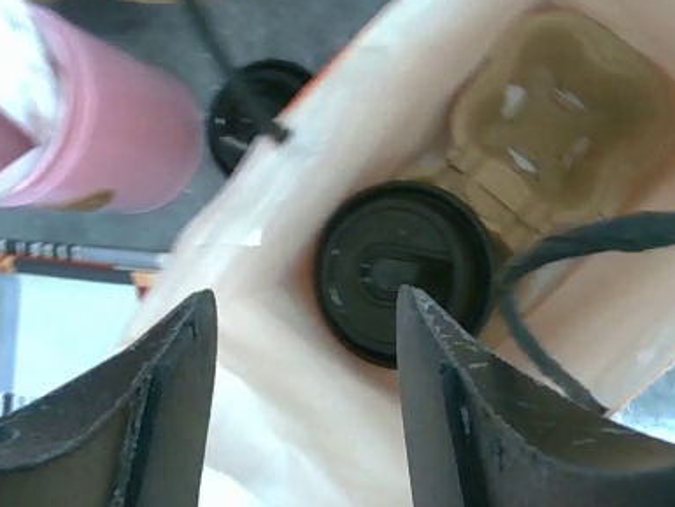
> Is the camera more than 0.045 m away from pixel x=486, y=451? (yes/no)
Yes.
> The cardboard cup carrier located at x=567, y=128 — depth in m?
Its depth is about 0.400 m.
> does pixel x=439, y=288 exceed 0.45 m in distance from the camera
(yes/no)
No.
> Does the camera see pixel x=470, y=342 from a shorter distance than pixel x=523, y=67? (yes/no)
Yes.
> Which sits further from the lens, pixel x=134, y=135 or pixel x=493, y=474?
Looks like pixel x=134, y=135.
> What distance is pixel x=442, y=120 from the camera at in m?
Estimated at 0.391 m.
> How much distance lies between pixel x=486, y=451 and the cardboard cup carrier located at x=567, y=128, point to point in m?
Somewhere around 0.355 m.
